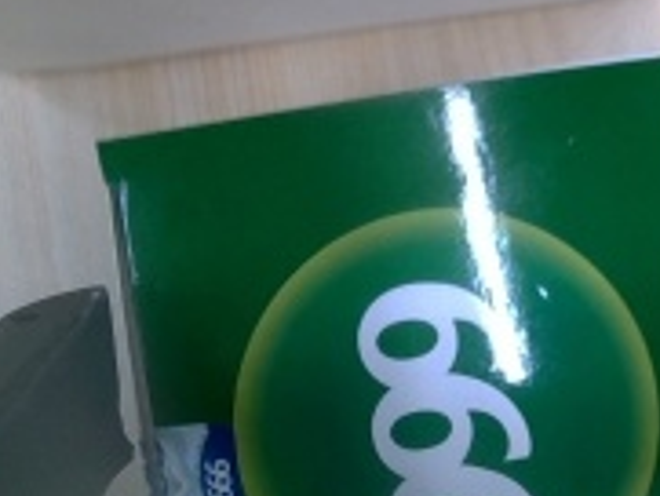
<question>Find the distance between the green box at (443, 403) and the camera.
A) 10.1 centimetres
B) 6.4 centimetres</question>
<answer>A</answer>
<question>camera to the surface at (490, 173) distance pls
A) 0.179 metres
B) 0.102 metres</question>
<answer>B</answer>
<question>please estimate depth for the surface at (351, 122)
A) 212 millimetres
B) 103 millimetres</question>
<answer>B</answer>
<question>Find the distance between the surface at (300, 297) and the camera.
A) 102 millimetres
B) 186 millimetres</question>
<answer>A</answer>
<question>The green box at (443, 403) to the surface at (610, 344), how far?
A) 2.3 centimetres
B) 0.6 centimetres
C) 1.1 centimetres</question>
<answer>A</answer>
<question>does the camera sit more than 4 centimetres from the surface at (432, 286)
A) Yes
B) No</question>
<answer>A</answer>
